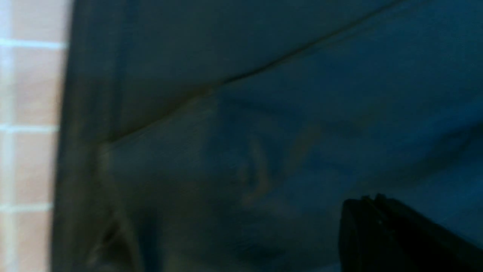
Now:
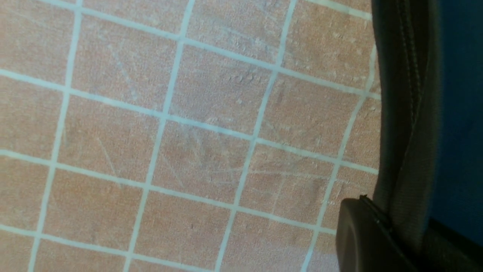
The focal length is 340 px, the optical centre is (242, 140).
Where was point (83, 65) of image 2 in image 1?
out of view
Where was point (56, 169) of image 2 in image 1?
out of view
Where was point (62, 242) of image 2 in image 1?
out of view
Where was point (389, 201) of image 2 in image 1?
on the gripper
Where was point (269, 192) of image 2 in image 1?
out of view
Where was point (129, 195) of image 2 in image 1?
out of view
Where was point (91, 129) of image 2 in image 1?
out of view
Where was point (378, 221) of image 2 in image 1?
on the gripper
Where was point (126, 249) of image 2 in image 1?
out of view
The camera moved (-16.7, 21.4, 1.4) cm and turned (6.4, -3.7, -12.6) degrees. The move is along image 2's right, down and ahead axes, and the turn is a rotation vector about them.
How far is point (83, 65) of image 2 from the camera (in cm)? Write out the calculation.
Match in image 1: out of view, so can't triangulate
Depth by eye ≈ 16.9 cm
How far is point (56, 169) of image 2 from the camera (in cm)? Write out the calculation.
Match in image 1: out of view, so can't triangulate
Depth by eye ≈ 17.6 cm
